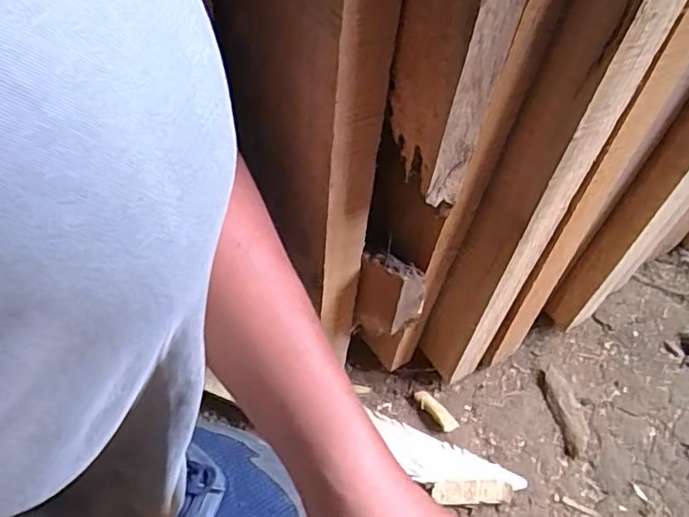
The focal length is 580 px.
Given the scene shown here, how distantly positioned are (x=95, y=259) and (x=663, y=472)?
53.9 cm

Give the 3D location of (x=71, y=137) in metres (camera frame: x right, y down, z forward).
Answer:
(-0.041, -0.018, 0.091)

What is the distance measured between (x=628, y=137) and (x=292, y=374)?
240 mm

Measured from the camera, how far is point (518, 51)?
275mm

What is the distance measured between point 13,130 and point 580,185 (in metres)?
0.334

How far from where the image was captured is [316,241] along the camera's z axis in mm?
374

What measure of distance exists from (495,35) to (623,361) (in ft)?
1.372

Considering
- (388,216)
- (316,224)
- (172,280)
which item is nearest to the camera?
(172,280)

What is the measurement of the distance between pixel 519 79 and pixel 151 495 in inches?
11.22

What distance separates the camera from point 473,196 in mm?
362

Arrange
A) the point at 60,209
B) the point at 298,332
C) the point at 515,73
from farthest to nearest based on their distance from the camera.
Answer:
1. the point at 515,73
2. the point at 298,332
3. the point at 60,209

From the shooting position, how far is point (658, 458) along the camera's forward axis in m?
0.501

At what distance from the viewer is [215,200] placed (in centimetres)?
13.1

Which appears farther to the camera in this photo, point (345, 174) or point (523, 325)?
point (523, 325)

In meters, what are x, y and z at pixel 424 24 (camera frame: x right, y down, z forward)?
(0.035, -0.104, 0.256)

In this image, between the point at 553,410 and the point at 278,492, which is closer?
the point at 278,492

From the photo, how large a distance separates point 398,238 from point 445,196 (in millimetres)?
113

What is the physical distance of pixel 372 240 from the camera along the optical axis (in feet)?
1.443

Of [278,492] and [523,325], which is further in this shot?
[523,325]

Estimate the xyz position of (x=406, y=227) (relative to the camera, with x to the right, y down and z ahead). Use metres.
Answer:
(0.046, -0.023, 0.432)

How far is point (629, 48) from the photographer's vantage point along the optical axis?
0.875 feet

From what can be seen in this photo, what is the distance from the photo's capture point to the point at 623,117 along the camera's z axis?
12.29 inches

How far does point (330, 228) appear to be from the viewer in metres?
0.357
